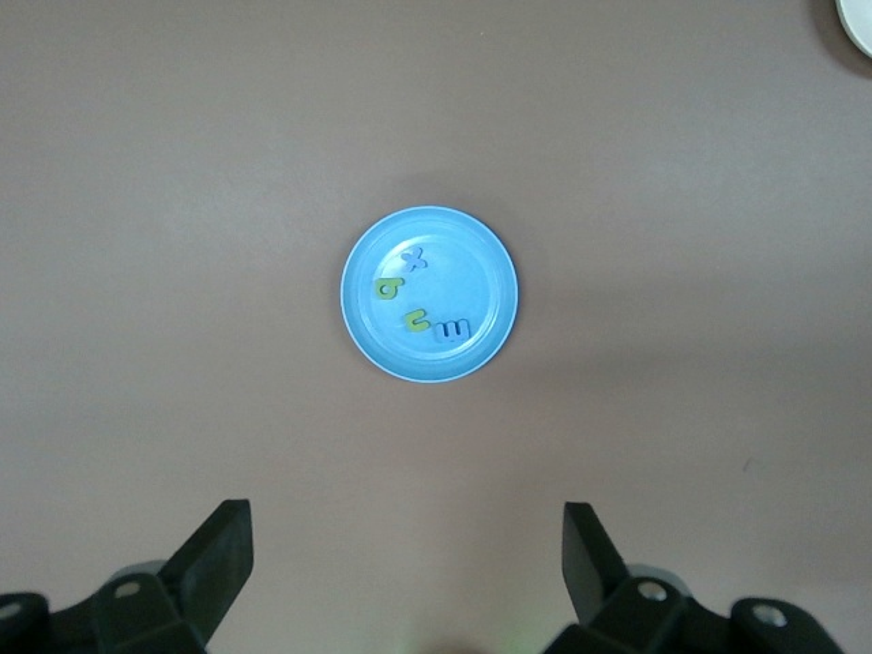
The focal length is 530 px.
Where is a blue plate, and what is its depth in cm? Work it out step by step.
Position in the image: (428, 278)
Endpoints: (341, 294), (517, 294)
Apparent span = 517 - 341 = 176 px
Physical span ≈ 19.9 cm
Distance = focal length × physical span / apparent span = 530 × 19.9 / 176 = 59.9 cm
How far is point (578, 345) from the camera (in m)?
0.627
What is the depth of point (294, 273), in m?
0.615
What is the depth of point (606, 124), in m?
0.587
